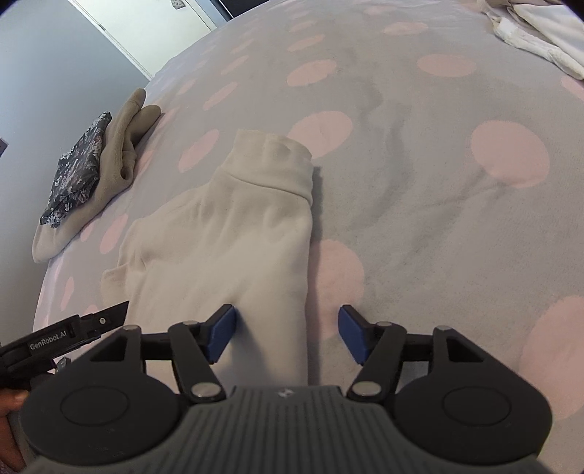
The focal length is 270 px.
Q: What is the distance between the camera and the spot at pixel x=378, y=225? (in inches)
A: I'd say 6.8 in.
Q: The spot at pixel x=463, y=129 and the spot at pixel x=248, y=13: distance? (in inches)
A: Straight line: 49.9 in.
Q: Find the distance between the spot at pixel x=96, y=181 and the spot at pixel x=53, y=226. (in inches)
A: About 8.8 in apart.
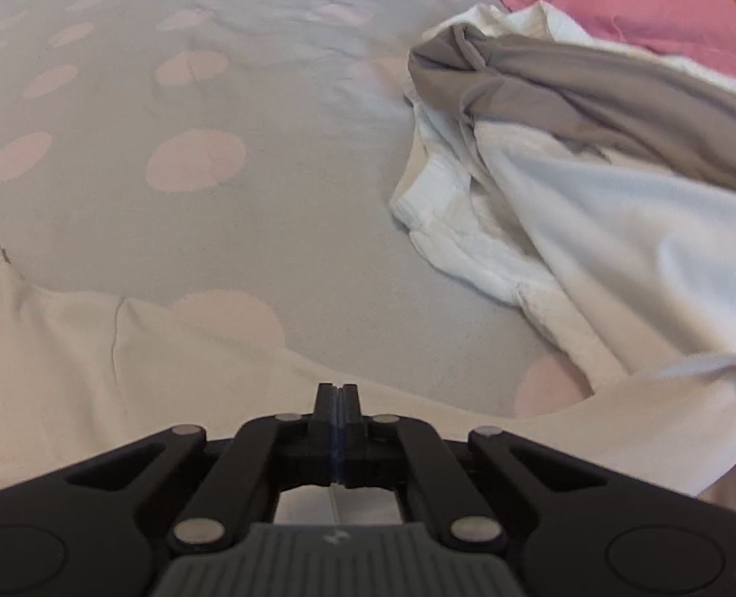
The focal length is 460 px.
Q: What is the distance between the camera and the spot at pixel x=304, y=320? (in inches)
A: I'd say 9.0 in.
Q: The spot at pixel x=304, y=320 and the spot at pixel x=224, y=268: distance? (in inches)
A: Straight line: 2.2 in.
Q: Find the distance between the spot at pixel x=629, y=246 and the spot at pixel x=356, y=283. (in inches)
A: About 5.3 in apart.
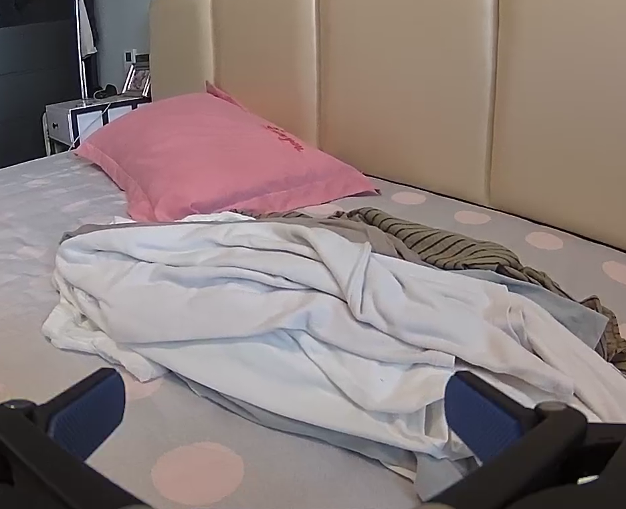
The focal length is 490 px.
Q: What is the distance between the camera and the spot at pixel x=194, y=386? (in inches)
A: I'd say 18.0 in.
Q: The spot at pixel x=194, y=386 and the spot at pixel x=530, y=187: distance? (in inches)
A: Straight line: 28.3 in.
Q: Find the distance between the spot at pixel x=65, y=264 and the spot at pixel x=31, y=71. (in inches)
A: About 82.9 in apart.
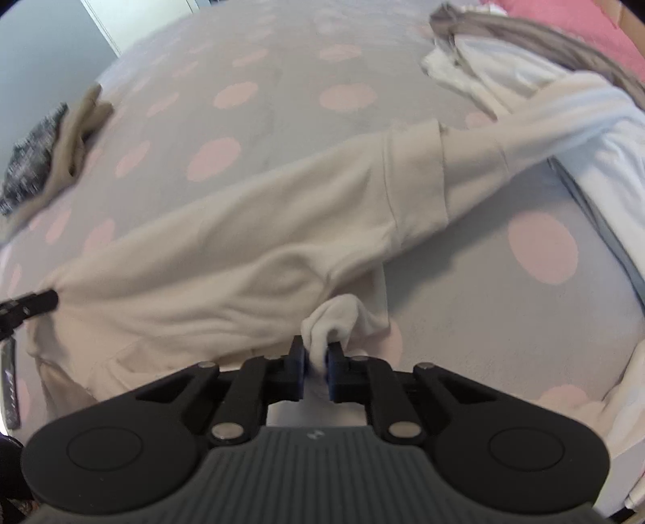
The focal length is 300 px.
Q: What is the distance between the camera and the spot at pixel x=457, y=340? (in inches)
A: I'd say 7.5 in.
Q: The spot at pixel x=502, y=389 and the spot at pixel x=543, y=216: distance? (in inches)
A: Straight line: 6.1 in.
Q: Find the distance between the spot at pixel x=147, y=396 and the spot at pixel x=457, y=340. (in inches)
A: About 7.4 in apart.
